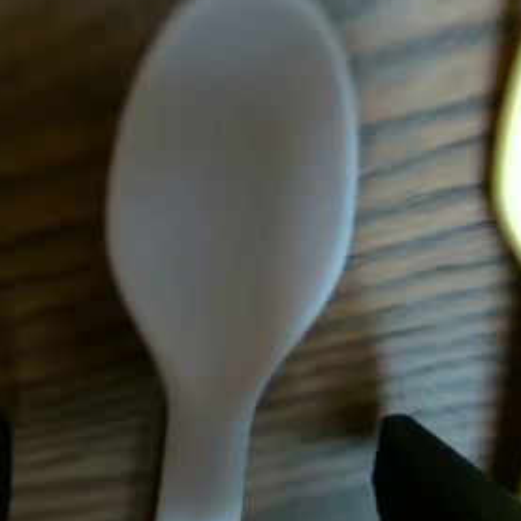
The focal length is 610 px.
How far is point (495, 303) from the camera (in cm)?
9.3
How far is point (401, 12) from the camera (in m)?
0.08
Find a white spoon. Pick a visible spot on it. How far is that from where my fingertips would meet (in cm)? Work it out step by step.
Where the fingertips would meet: pixel (192, 436), depth ≈ 9.5 cm
White spoon: pixel (236, 160), depth ≈ 8.3 cm
Forward = object depth - fingertip depth = 8.3 - 9.5 = -1.2 cm
Right of the fingertips ≈ 0.6 cm
Down from the fingertips ≈ -4.2 cm
Distance = √(forward² + right² + down²) = √((-1.2)² + 0.6² + (-4.2)²) = 4.4 cm
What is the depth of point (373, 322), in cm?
9.4
